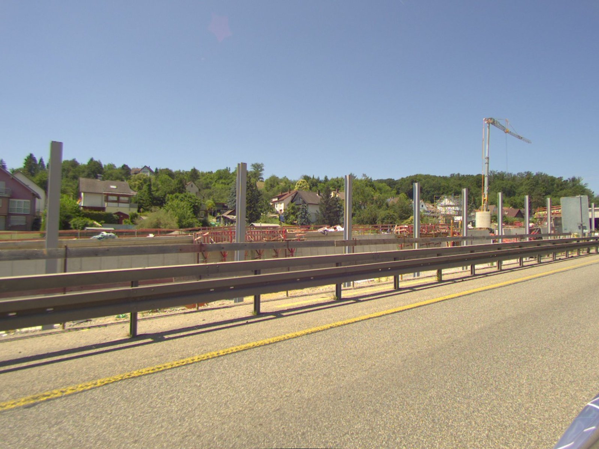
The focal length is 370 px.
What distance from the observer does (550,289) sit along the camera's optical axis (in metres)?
8.63

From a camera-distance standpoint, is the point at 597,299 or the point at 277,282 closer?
the point at 597,299

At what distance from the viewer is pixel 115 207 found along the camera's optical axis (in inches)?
3141

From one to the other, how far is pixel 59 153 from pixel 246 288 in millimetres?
28118

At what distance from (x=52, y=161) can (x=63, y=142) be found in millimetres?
478

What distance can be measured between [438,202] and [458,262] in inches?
2854

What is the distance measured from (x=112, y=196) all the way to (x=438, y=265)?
82871 millimetres

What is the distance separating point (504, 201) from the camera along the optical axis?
2460 cm

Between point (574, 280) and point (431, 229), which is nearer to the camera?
point (574, 280)

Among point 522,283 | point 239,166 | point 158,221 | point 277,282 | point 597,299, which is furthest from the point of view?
point 158,221

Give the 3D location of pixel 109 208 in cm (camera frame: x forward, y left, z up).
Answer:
(7920, 4050, 333)

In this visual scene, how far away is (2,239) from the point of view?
2578 centimetres

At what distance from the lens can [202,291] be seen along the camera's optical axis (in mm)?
32895

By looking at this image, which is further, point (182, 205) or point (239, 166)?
point (182, 205)

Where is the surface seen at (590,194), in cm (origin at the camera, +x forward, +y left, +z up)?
(2046, -1606, 161)

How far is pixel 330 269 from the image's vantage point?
22.9 ft

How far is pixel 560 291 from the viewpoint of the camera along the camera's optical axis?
8295 mm

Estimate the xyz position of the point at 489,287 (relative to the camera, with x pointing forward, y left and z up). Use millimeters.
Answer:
(8882, -4531, -1449)

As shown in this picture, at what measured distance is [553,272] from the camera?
11.7m

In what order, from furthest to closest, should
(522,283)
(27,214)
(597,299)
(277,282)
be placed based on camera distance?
(27,214) > (277,282) > (522,283) > (597,299)

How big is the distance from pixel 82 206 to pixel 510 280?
8345 centimetres

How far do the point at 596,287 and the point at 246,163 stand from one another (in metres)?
9.84

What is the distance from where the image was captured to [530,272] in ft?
38.6
